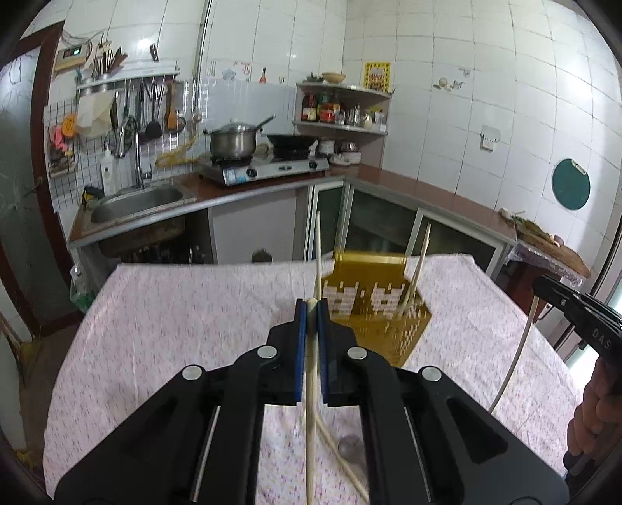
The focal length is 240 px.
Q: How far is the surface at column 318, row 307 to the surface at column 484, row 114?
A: 184 cm.
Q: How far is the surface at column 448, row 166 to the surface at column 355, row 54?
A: 130 cm.
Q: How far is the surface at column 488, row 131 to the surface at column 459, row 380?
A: 165 cm.
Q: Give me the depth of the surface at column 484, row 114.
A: 114 cm.
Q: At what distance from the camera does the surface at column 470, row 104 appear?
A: 118 cm.
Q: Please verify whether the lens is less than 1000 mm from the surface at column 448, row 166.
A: No.
